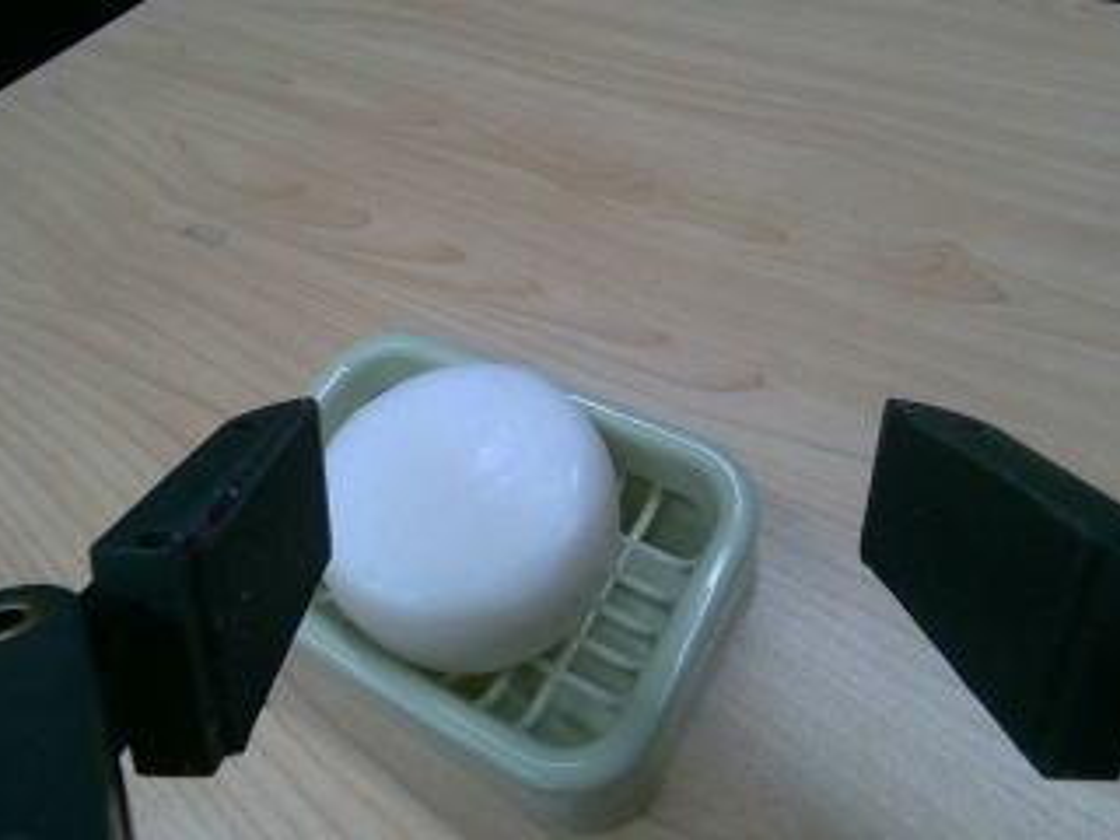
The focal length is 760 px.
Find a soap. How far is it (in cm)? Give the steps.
Location: (470, 509)
Edge pixels: (472, 362), (472, 673)
Size in pixels = 673 - 362 = 311 px
Physical size: about 6.7 cm
Distance from the camera = focal length * physical size / size in pixels = 760 * 6.7 / 311 = 16.4 cm
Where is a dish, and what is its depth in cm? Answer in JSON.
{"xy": [705, 502], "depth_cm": 17.1}
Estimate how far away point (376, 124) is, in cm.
33.8
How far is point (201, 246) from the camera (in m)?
0.308
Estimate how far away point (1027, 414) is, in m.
0.201
